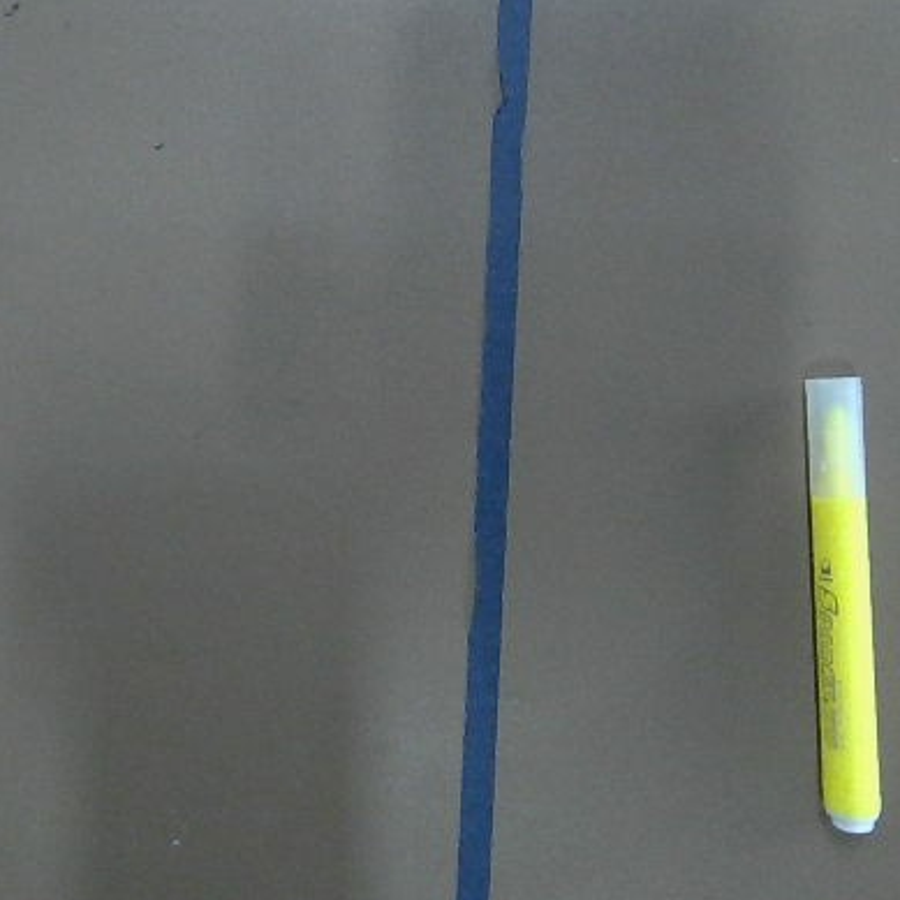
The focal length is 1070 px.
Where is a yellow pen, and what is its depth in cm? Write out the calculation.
Location: (845, 602)
Edges: (831, 377), (853, 834)
Apparent span = √((853 − 831)² + (834 − 377)²) = 458 px
Real span ≈ 13.5 cm
Distance = focal length × real span / apparent span = 1070 × 13.5 / 458 = 31.5 cm
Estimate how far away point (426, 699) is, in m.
0.33
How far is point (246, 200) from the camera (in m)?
0.34
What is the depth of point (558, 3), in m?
0.33
